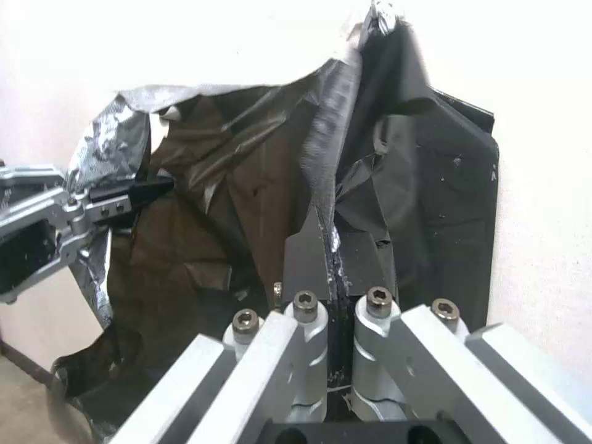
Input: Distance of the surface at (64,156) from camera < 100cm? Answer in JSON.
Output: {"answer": true}
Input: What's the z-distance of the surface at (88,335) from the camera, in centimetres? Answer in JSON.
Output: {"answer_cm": 67.9}
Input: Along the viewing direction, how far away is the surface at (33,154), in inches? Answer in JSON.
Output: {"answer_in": 22.0}
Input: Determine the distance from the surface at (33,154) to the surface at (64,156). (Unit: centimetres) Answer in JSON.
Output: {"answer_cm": 9.0}
